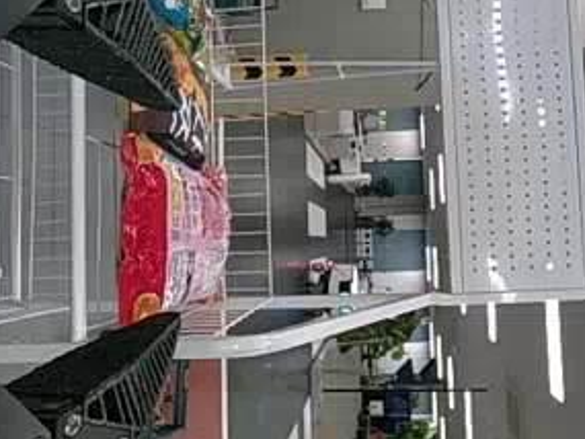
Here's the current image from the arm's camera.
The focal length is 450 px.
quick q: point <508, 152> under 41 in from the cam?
yes
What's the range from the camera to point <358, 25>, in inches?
~90.3 in
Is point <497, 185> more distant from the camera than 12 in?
yes
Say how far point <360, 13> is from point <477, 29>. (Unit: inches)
~75.2 in
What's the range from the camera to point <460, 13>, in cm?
~57.1 cm
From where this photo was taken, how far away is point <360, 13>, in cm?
~228.3 cm
